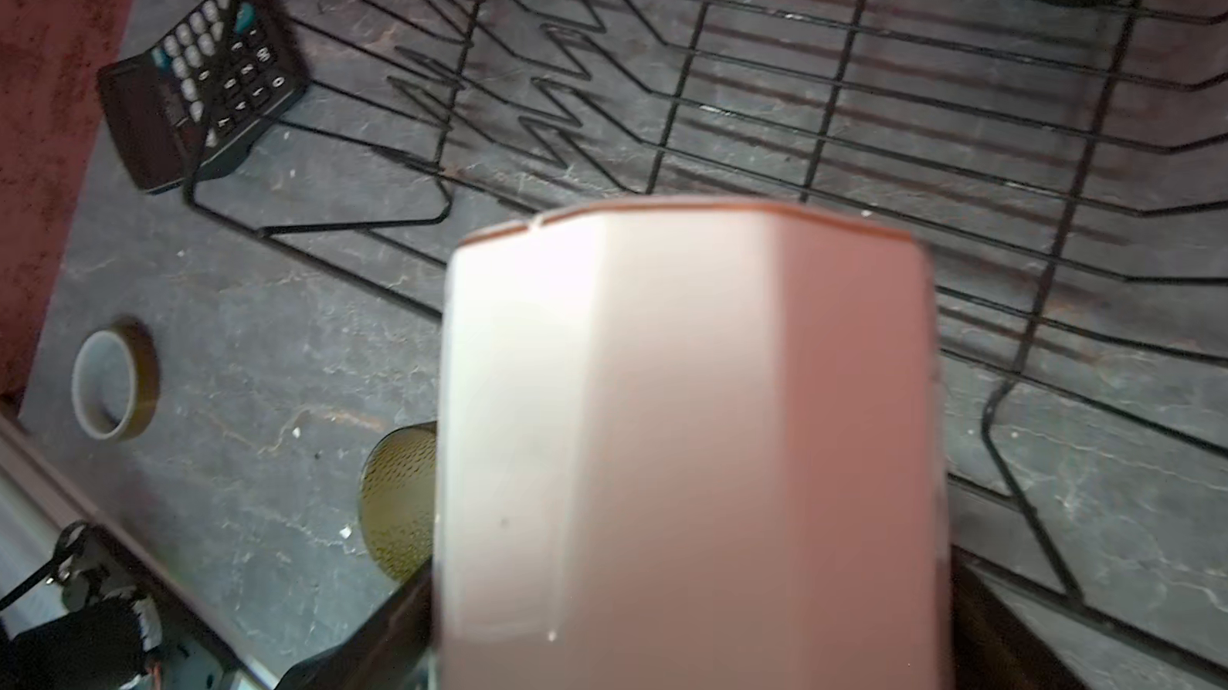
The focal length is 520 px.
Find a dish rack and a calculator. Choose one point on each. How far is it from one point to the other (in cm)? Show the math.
Dish rack: at (582, 15), depth ≈ 32.1 cm
Calculator: at (155, 96), depth ≈ 41.0 cm
Gap across the image ≈ 35.5 cm
Depth gap = 41.0 - 32.1 = 8.9 cm
Straight-line distance = √(gap across the image² + depth gap²) = √(35.5² + 8.9²) = 36.6 cm
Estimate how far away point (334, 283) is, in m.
0.380
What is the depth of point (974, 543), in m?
0.247
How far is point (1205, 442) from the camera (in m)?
0.221
